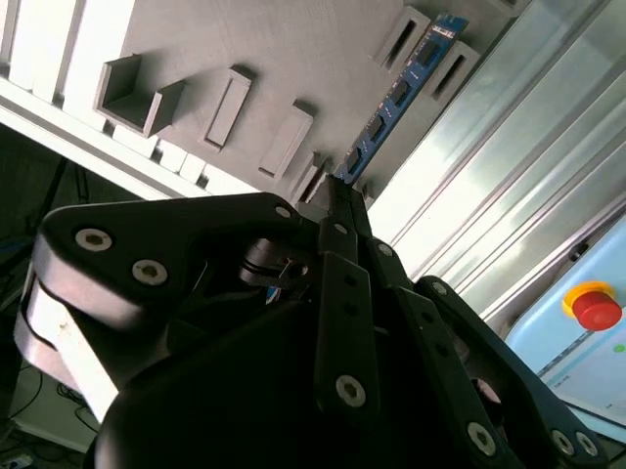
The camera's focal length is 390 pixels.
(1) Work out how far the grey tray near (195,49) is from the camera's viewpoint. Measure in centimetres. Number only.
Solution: 25.1
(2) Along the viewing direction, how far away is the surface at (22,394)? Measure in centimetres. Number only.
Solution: 163.7
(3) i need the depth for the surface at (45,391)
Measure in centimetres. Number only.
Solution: 162.7
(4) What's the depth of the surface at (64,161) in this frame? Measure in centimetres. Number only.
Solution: 99.5
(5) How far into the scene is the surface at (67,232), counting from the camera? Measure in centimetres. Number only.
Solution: 7.0
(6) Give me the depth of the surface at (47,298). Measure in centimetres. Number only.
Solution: 7.1
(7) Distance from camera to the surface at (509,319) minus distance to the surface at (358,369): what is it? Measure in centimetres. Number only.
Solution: 28.1
